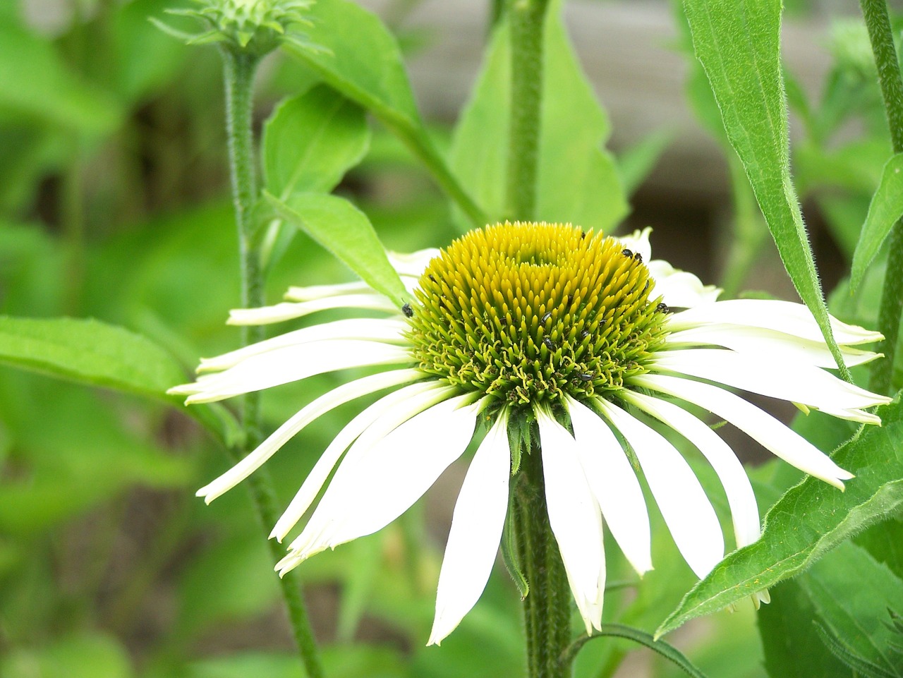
Input: Depth of the white petal @ (474, 531) from the viewer? No need to be exact.
Output: 180mm
Input: Estimate depth: the white coneflower flower. No need to be exact.
Output: 201mm
Input: Please tell me the depth of the large green leaf @ (343, 236) as seen from the camera. No need to be exact.
Output: 212mm
Input: What's the depth to the surface at (743, 315)? No need to be exact.
Output: 205mm
Input: Give me the depth of the drooping white petal @ (291, 367). No need to be exact.
Output: 205mm
Input: Give the 3D distance separating the yellow-green florets @ (535, 314) and the surface at (89, 367). No need to be exact.
Output: 67mm
Input: Find the distance between the yellow-green florets and the camera. No need to be exact.
Output: 213mm
